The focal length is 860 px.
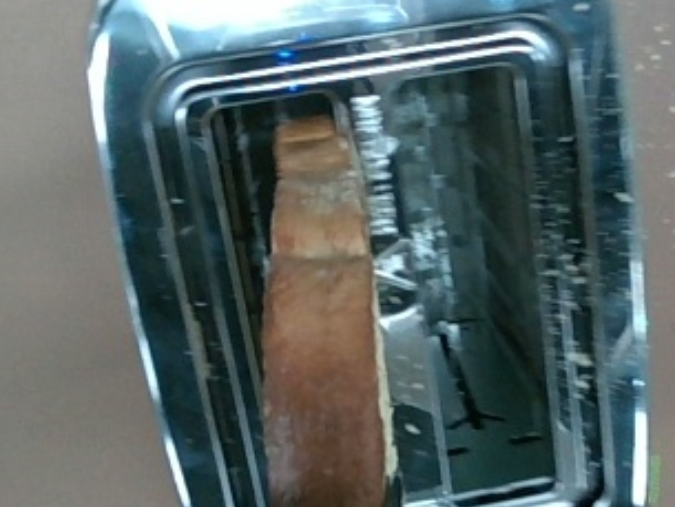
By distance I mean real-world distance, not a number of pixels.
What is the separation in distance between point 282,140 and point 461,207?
0.268 feet

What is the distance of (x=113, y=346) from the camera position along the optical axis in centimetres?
44.3

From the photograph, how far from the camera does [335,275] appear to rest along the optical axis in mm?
133

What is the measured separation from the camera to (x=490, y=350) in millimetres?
259

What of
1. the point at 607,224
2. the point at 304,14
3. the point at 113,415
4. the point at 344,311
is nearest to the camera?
the point at 344,311

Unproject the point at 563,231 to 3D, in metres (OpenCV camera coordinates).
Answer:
(0.066, -0.006, 0.246)

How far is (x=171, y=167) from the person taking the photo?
0.775ft

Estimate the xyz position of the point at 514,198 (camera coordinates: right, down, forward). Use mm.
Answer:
(51, -16, 245)

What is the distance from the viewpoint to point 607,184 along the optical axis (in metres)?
0.242

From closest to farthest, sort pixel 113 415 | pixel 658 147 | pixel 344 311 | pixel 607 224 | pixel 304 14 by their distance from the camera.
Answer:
pixel 344 311 → pixel 304 14 → pixel 607 224 → pixel 658 147 → pixel 113 415

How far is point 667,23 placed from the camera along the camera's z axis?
40.6cm

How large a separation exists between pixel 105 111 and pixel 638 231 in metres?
0.156

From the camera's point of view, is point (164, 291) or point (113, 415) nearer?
point (164, 291)

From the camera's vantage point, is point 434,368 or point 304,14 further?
point 434,368

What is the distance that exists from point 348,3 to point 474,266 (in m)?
0.084

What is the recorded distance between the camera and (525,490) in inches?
10.72

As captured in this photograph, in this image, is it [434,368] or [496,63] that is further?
[434,368]

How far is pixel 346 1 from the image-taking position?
22.3cm

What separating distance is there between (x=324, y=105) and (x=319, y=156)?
0.249 ft

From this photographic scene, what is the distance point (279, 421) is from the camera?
13.1cm

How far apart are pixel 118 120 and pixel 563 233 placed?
12.8 centimetres

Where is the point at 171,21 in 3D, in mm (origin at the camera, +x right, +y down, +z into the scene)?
(-43, -61, 223)
